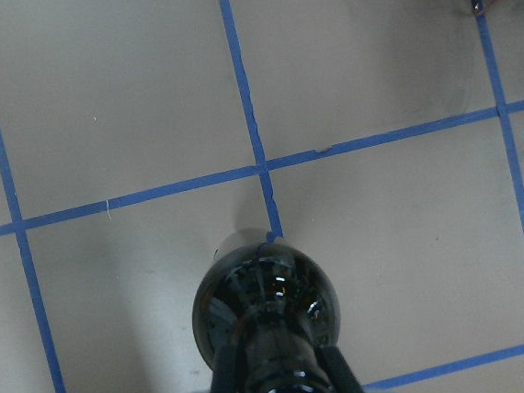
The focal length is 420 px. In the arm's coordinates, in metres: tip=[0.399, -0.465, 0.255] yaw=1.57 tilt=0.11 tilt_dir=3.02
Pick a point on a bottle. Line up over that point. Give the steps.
Bottle: at (267, 308)
Going straight down, the gripper lands at: (278, 371)
Error right in the picture ≈ -0.002 m
Error up in the picture ≈ 0.020 m
Picture right, in the arm's axes = (cos(yaw), sin(yaw)) = (cos(1.57), sin(1.57)) = (0.001, 1.000)
Picture up, in the arm's axes = (-sin(yaw), cos(yaw)) = (-1.000, 0.001)
Move = error right * picture right + error up * picture up = -0.002 * (0.001, 1.000) + 0.020 * (-1.000, 0.001) = (-0.020, -0.002) m
New position = tip + move = (0.399, -0.465) + (-0.020, -0.002) = (0.379, -0.467) m
Length of the move = sqrt((-0.020)^2 + (-0.002)^2) = 0.02010 m
Lined up before moving (within 0.02 m)? 0.02010 >= 0.02, so no
